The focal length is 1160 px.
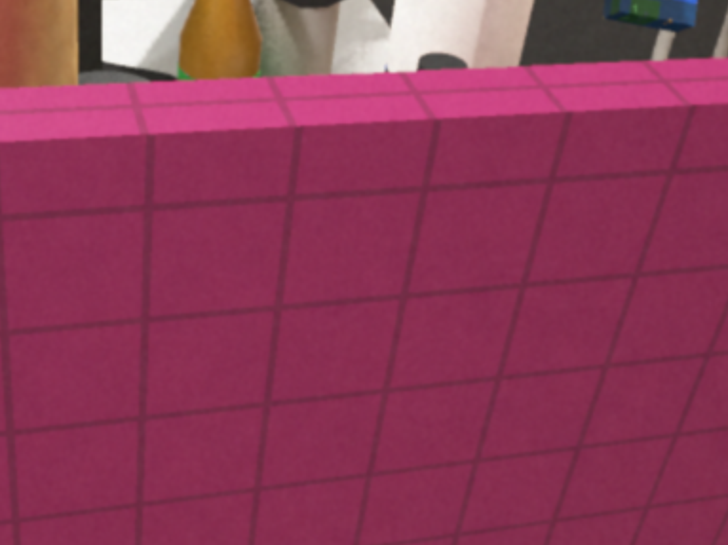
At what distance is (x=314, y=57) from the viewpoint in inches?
35.77

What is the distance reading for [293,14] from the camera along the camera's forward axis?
0.879m

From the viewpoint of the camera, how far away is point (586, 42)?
280.8 centimetres

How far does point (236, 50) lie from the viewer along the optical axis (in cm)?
80.6

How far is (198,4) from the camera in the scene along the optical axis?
2.622 feet

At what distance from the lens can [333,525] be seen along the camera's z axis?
12.18 inches
